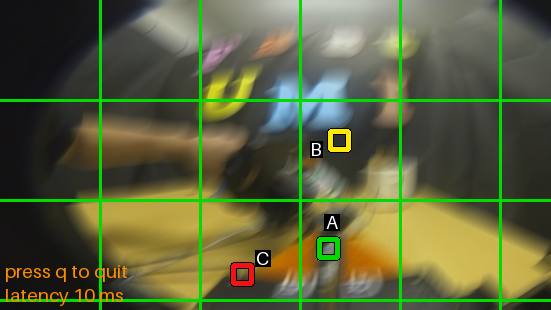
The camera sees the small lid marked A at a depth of 10.6cm.
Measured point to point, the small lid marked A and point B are 69.8cm apart.
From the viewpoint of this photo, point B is 74.8cm away.
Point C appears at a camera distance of 7.0cm.
